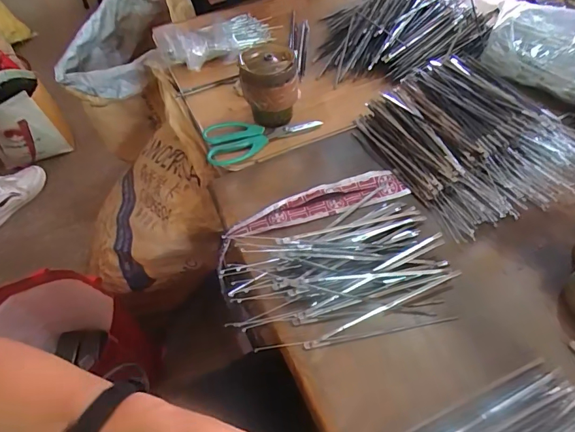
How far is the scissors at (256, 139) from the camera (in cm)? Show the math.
Edges: (204, 141), (322, 122)
Physical size across the view ≈ 18.5 cm
Apparent size = √((322 - 204)² + (141 - 122)²) = 120 px
Focal length ≈ 410 px
Depth = focal length · physical size / apparent size = 410 · 18.5 / 120 = 63.2 cm
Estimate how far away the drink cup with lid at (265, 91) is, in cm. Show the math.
Edges: (268, 43), (268, 128)
Physical size across the view ≈ 13.0 cm
Apparent size = 128 - 43 = 85 px
Depth = focal length · physical size / apparent size = 410 · 13.0 / 85 = 62.7 cm
